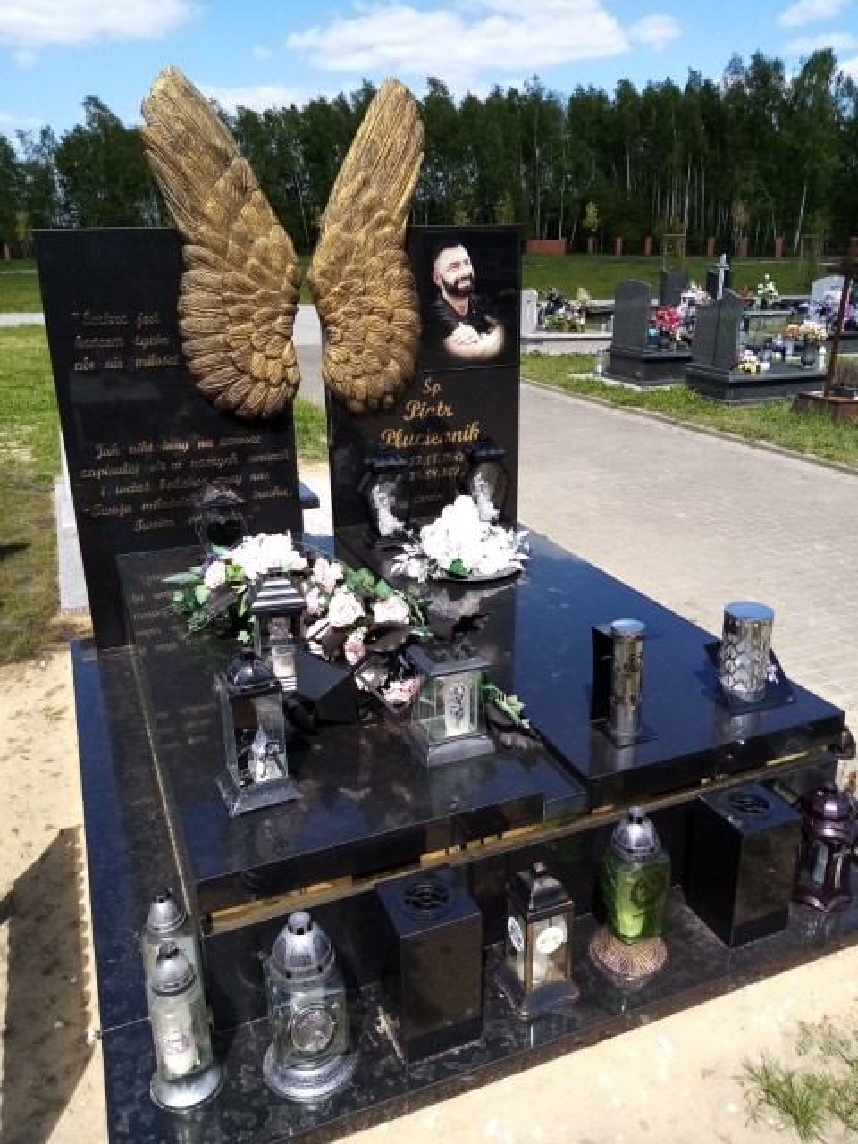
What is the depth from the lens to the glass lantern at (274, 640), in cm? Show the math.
Edges: (284, 574), (284, 692)
True span across the line of sight: about 28.8 cm
Span in the image = 692 - 574 = 118 px
Focal length: about 860 px
Depth = focal length * true span / span in the image = 860 * 28.8 / 118 = 209.9 cm
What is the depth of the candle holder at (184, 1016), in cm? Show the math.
Edges: (175, 943), (179, 1112)
True span across the line of sight: about 29.4 cm
Span in the image = sqrt((179 - 175)^2 + (1112 - 943)^2) = 169 px
Depth = focal length * true span / span in the image = 860 * 29.4 / 169 = 149.6 cm
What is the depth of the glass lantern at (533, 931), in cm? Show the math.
Edges: (531, 866), (540, 1015)
True span across the line of sight: about 30.2 cm
Span in the image = sqrt((540 - 531)^2 + (1015 - 866)^2) = 149 px
Depth = focal length * true span / span in the image = 860 * 30.2 / 149 = 174.3 cm
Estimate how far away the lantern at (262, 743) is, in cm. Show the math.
Edges: (239, 651), (264, 808)
True span across the line of sight: about 32.5 cm
Span in the image = sqrt((264 - 239)^2 + (808 - 651)^2) = 159 px
Depth = focal length * true span / span in the image = 860 * 32.5 / 159 = 175.8 cm
